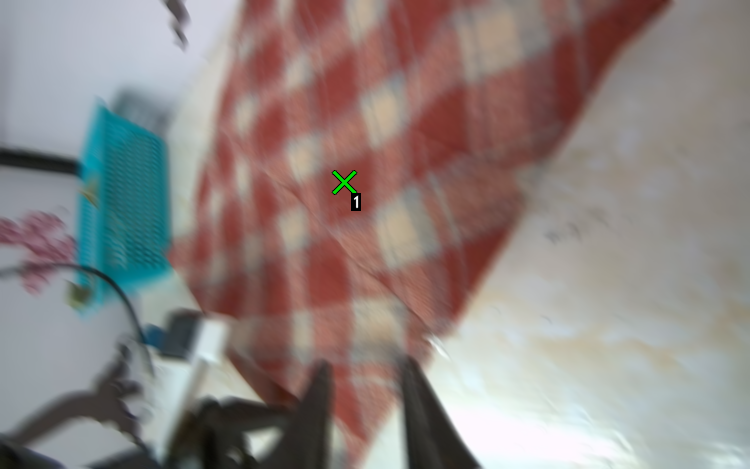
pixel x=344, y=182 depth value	23.6 centimetres
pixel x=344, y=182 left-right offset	left 2.2 centimetres
